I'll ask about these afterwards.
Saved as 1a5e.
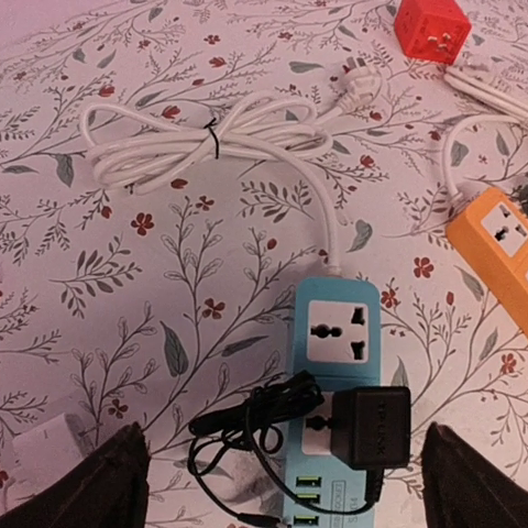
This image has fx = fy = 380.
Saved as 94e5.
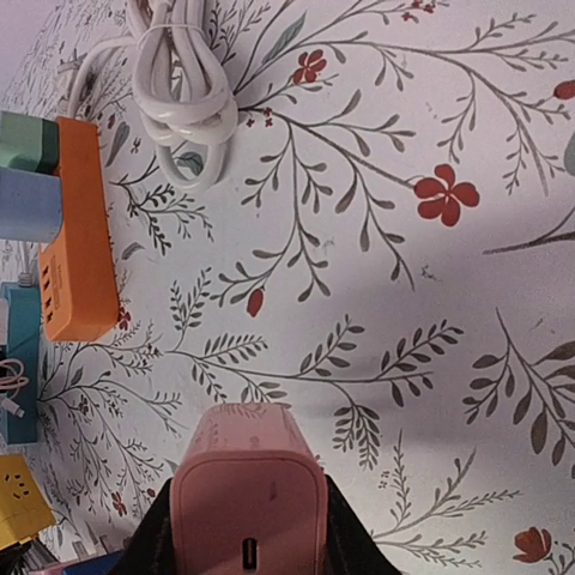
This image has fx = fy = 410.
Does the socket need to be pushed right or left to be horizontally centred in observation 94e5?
Right
